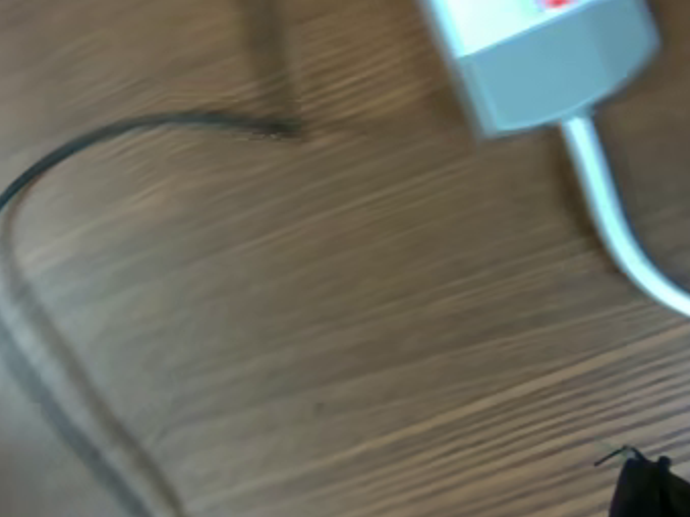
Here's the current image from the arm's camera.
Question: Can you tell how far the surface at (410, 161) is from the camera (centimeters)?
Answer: 26.3 centimetres

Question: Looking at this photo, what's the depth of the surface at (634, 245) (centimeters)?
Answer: 25.5 centimetres

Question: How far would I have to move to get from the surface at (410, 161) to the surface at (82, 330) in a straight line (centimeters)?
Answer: 15.5 centimetres

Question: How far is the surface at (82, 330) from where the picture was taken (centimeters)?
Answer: 27.5 centimetres

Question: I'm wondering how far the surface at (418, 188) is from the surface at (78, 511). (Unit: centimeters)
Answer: 20.2 centimetres

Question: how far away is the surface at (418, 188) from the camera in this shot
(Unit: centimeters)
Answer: 26.3 centimetres

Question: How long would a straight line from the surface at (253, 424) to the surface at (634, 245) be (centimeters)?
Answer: 16.5 centimetres

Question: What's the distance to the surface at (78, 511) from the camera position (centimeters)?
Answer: 28.3 centimetres

